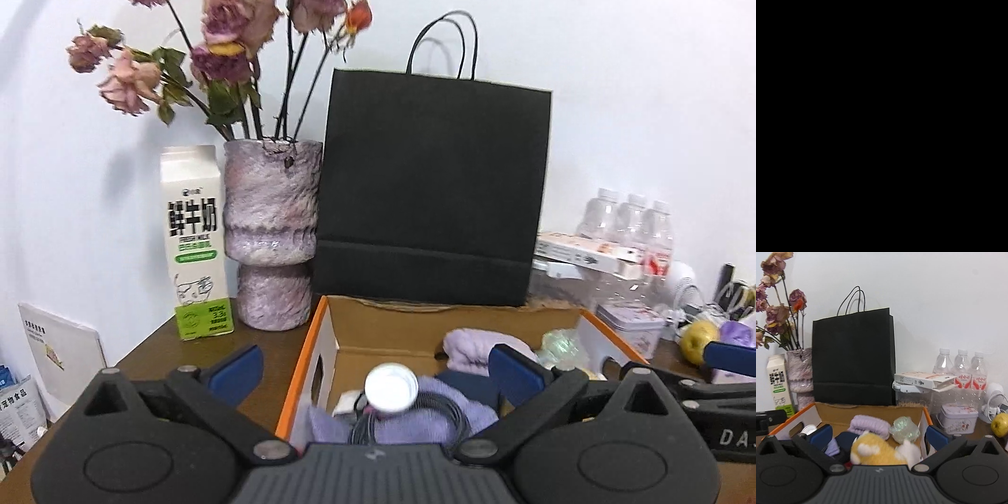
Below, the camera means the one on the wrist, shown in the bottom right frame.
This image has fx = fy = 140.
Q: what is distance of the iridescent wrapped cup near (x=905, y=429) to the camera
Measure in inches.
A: 11.9 inches
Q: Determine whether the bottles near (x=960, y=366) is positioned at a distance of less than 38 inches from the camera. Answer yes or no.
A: Yes
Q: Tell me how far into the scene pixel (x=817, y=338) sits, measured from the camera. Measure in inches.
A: 16.0 inches
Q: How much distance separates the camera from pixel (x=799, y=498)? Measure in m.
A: 0.030 metres
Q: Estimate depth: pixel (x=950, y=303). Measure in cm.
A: 40.5 centimetres
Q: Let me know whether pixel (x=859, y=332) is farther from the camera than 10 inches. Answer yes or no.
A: Yes
